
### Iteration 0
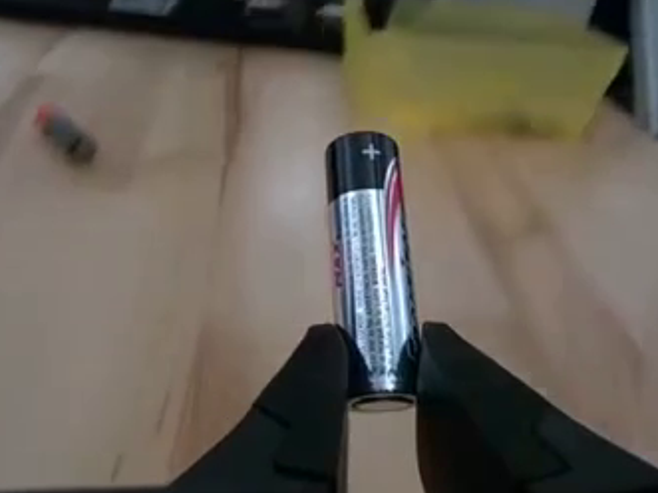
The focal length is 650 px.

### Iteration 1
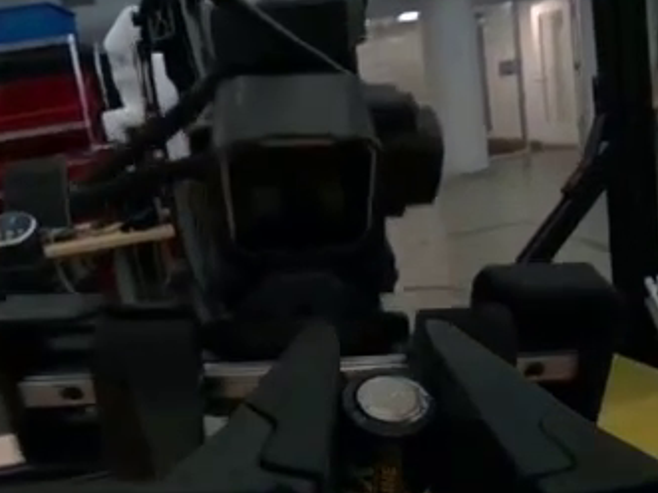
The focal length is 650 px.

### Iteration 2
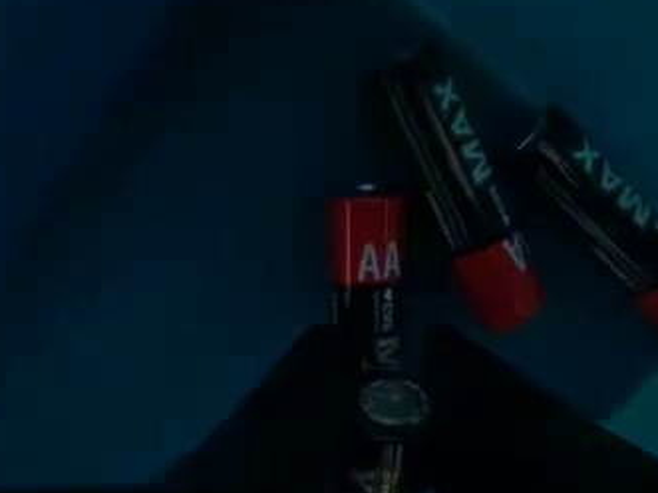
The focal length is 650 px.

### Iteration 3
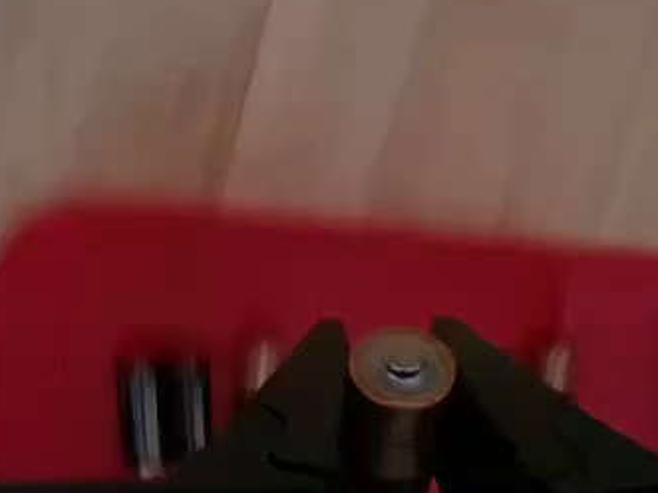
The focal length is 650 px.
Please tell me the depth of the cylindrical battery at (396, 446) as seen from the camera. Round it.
8 centimetres

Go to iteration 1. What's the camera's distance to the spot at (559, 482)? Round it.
6 centimetres

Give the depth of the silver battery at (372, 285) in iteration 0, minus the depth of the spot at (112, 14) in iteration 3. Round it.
-9 centimetres

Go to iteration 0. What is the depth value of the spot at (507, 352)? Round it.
27 centimetres

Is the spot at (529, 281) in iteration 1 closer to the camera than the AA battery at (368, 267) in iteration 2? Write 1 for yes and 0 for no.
0

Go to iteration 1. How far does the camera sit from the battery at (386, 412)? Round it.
9 centimetres

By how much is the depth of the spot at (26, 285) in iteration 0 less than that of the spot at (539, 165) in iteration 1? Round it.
507 centimetres

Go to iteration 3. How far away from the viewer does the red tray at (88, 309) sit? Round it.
20 centimetres

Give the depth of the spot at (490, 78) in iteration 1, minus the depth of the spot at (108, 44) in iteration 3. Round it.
513 centimetres

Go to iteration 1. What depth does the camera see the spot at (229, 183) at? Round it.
19 centimetres

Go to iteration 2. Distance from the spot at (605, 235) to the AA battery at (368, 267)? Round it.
4 centimetres

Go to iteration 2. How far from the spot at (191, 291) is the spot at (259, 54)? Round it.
5 centimetres

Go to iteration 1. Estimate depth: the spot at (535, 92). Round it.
532 centimetres

